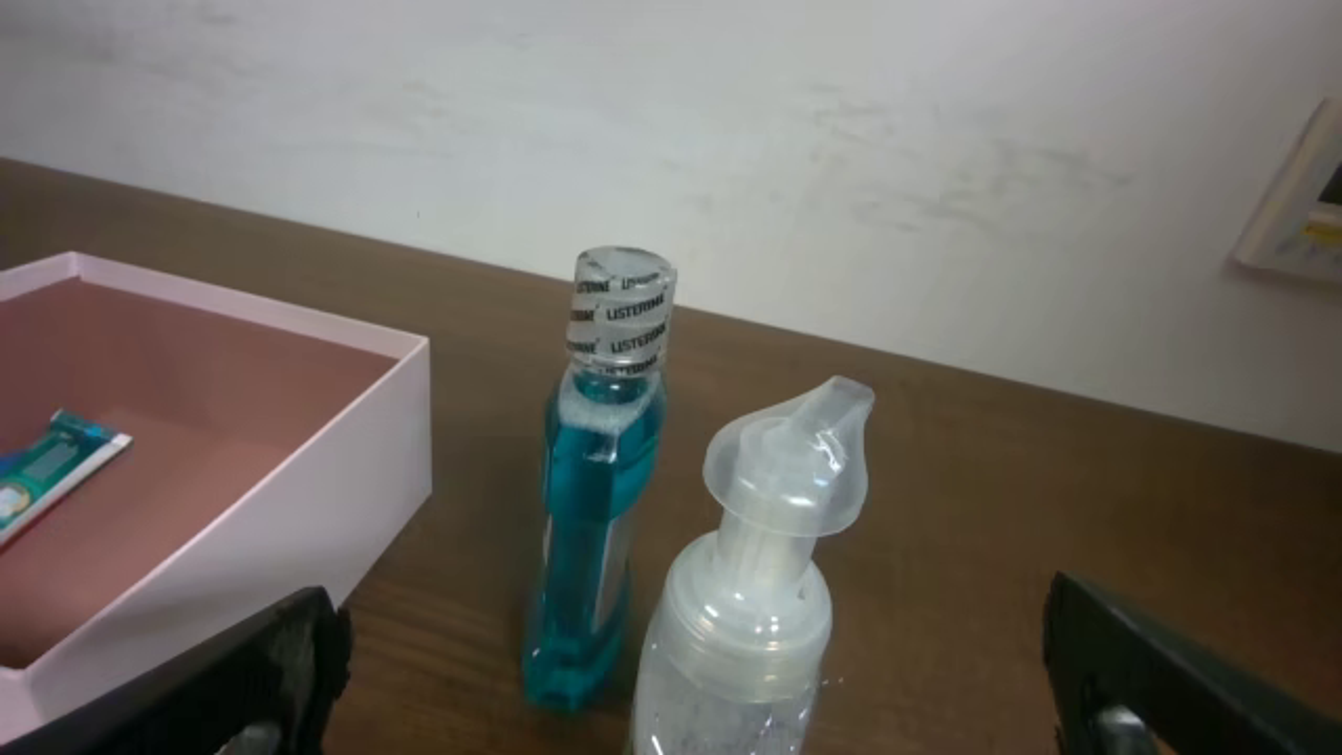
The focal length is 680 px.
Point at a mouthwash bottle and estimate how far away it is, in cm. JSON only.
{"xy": [609, 401], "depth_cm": 20.9}
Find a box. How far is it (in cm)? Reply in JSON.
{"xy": [258, 495], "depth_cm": 21.8}
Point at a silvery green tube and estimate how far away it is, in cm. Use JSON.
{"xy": [76, 447], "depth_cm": 32.5}
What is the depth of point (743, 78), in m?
0.528
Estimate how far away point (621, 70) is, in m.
0.542
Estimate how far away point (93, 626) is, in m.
0.168
